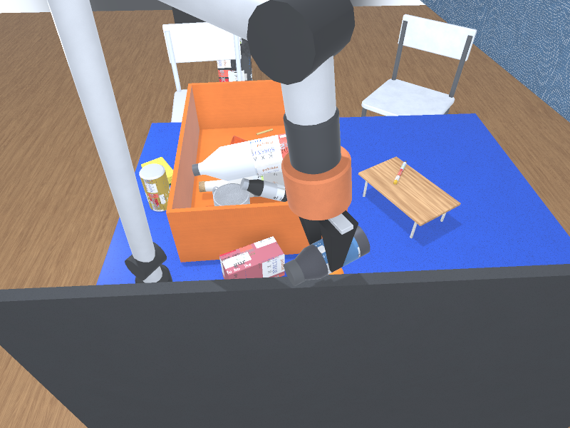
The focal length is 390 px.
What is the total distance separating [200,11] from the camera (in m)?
0.326

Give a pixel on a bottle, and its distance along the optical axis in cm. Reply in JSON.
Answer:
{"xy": [318, 260], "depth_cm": 47.1}

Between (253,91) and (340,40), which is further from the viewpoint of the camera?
(253,91)

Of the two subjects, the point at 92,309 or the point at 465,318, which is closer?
the point at 92,309

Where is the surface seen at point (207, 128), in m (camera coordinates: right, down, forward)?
(-0.272, -0.299, 1.385)

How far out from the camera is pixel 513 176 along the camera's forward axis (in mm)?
1204

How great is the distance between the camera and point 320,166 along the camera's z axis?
36.5cm

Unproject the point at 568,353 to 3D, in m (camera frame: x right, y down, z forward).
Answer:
(0.533, 0.262, 0.742)

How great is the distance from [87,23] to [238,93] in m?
0.848

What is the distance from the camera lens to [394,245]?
3.309 feet

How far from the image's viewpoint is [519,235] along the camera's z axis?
1033 millimetres

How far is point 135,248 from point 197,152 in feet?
1.855

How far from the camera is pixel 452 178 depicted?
119.7cm

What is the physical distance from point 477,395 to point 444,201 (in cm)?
45.4

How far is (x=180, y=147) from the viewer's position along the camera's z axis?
102.3 cm

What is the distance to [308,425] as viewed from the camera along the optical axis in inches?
37.31

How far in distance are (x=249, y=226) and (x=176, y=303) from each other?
0.369 metres

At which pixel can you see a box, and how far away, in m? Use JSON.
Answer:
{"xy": [254, 261], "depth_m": 0.871}

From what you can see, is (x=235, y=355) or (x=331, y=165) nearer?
(x=331, y=165)
